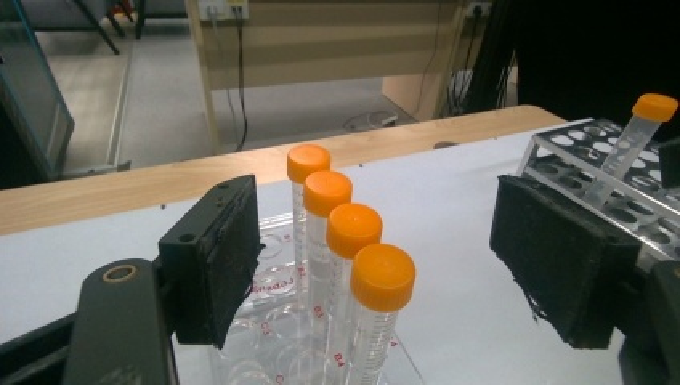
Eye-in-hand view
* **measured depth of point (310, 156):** 16.4 centimeters.
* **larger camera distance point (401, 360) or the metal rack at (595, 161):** The metal rack at (595, 161).
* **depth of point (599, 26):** 102.8 centimeters.
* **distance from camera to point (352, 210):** 13.4 centimeters.
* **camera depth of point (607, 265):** 7.1 centimeters.
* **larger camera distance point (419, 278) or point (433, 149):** Point (433, 149).
